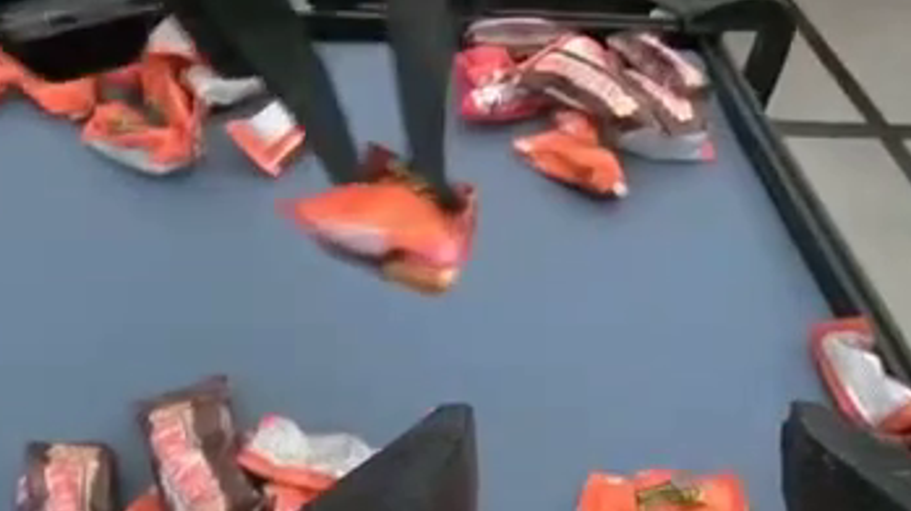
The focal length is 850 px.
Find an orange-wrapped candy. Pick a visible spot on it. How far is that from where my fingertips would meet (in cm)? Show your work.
Where the fingertips would meet: pixel (633, 441), depth ≈ 10.9 cm
Orange-wrapped candy: pixel (653, 501), depth ≈ 36.3 cm
Forward = object depth - fingertip depth = 36.3 - 10.9 = 25.4 cm
Right of the fingertips ≈ 3.4 cm
Down from the fingertips ≈ 6.9 cm
Distance = √(forward² + right² + down²) = √(25.4² + 3.4² + 6.9²) = 26.5 cm
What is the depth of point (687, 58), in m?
0.641
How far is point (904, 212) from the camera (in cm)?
203.6
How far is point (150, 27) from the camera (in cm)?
24.4
